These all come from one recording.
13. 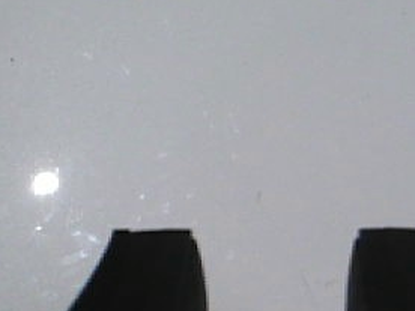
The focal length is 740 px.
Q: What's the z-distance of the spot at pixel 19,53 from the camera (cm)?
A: ~48.1 cm
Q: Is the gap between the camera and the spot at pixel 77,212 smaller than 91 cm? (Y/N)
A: Y
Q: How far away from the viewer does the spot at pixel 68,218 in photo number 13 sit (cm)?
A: ~41.4 cm
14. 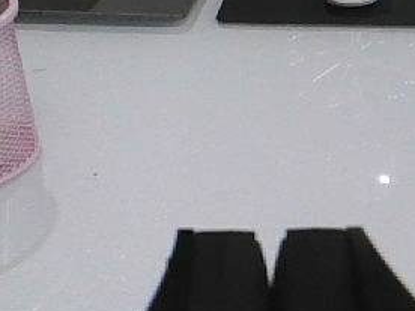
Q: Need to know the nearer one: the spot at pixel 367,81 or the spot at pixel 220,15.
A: the spot at pixel 367,81
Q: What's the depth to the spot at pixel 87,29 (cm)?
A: ~63.1 cm
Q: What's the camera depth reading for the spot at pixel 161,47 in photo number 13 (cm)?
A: ~48.6 cm
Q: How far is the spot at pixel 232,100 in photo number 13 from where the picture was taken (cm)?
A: ~46.3 cm
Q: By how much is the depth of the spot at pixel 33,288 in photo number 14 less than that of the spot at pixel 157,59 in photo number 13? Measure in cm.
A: 10.8 cm
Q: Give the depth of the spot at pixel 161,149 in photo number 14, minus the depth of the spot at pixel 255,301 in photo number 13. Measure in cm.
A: 7.8 cm
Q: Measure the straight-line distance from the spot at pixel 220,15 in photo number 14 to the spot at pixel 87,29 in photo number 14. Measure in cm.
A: ~11.3 cm
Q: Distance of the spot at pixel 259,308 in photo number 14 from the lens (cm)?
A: ~9.8 cm
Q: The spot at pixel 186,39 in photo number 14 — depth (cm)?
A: ~60.1 cm
